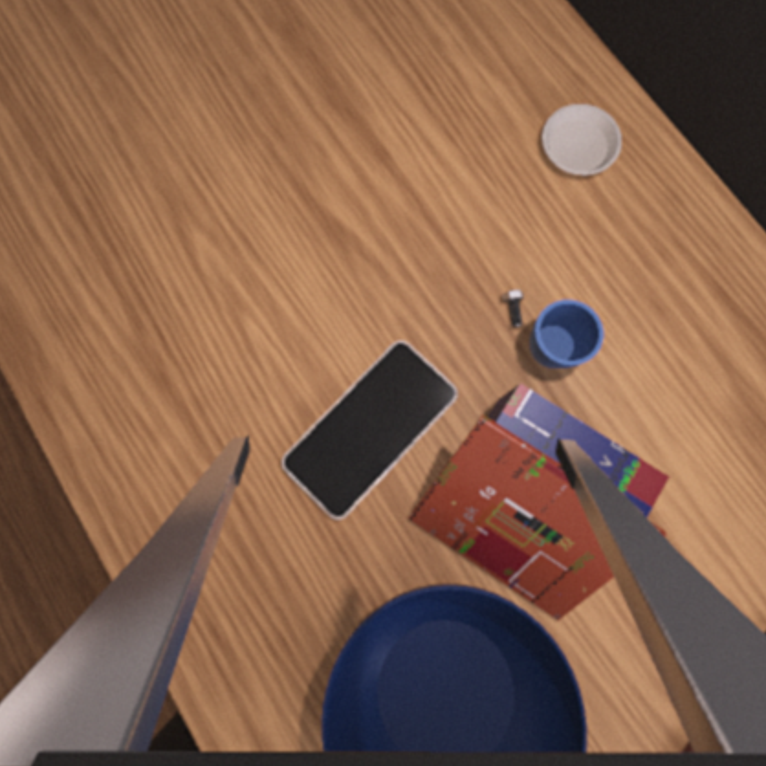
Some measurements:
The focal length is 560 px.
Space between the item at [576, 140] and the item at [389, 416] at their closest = 8.0 inches
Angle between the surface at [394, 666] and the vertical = 89°
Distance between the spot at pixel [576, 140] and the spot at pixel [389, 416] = 11.7 inches
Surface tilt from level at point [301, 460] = 0°
